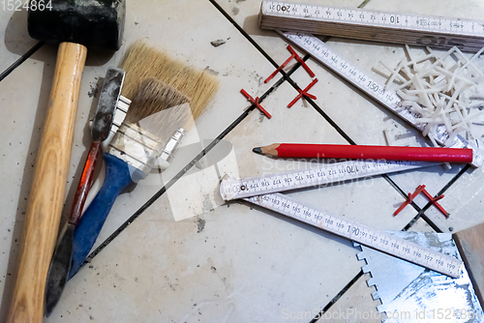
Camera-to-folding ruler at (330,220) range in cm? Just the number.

41.4

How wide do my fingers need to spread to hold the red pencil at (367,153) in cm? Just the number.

1.0

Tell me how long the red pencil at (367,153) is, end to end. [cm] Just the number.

18.7

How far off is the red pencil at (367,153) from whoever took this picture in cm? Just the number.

41.1

